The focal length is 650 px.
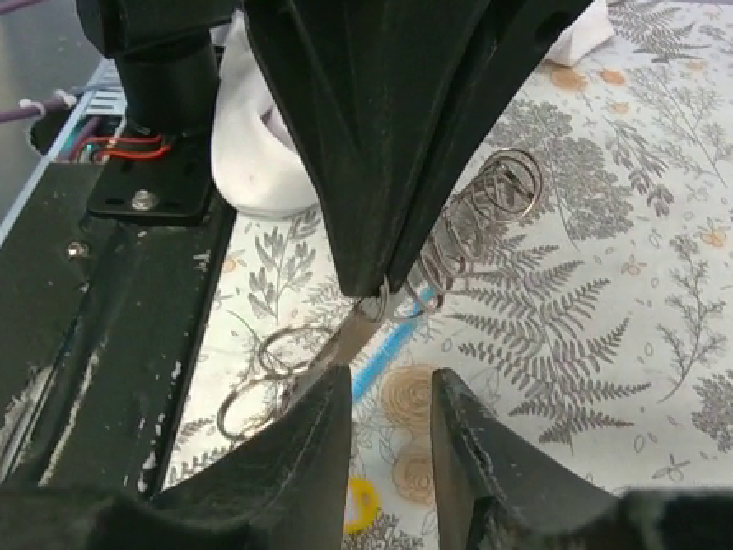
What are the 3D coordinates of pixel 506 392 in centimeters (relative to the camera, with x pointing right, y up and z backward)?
(7.0, -5.9, -31.8)

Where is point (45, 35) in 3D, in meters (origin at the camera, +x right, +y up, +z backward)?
(-0.264, 0.197, -0.546)

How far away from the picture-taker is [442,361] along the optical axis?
33.1 centimetres

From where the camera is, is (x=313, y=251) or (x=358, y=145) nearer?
(x=358, y=145)

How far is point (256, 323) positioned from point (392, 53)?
0.798 feet

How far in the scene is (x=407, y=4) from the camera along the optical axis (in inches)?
4.42

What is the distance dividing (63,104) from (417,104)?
1.396 feet

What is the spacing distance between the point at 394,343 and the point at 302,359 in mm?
48

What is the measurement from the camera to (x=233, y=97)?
40.4 centimetres

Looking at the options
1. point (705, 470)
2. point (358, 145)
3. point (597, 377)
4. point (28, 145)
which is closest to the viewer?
point (358, 145)

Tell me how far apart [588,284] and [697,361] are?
0.072 meters

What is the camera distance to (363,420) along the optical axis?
0.307 meters

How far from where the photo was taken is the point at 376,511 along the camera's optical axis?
0.276 m

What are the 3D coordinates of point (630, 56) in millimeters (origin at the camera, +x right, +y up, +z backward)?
(225, 186, -547)

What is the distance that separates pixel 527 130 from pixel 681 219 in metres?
0.126

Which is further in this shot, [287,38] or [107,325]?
[107,325]

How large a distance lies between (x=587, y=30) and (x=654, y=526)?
593 millimetres

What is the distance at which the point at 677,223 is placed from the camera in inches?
15.97

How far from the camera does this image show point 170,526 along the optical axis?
4.0 cm

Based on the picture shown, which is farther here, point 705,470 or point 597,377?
point 597,377

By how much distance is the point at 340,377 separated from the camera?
13.4cm

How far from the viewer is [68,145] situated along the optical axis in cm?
44.7

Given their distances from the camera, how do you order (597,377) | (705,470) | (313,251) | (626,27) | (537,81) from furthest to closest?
(626,27) > (537,81) > (313,251) > (597,377) > (705,470)
